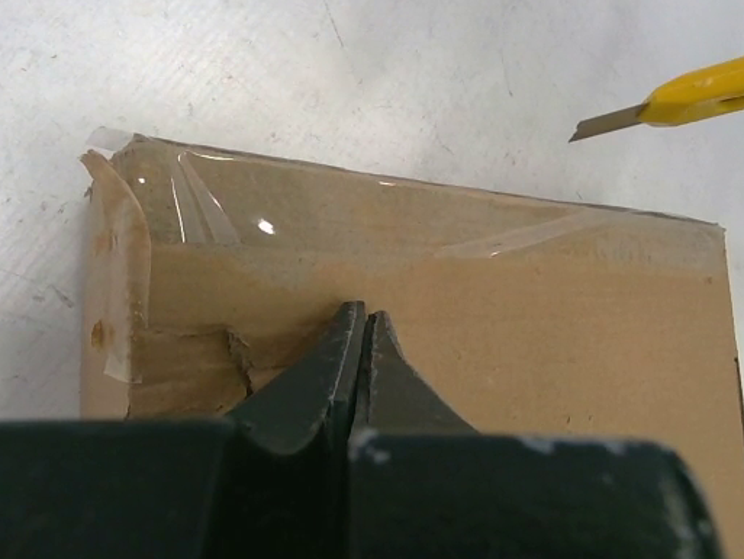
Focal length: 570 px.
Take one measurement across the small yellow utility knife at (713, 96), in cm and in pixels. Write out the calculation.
Real size ≈ 1.2 cm
Opposite edges: (706, 69), (718, 115)
Size in pixels = √((718 - 706)² + (115 - 69)²) = 48 px
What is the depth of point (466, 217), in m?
0.187
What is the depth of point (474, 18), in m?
0.280
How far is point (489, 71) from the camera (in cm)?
28.1
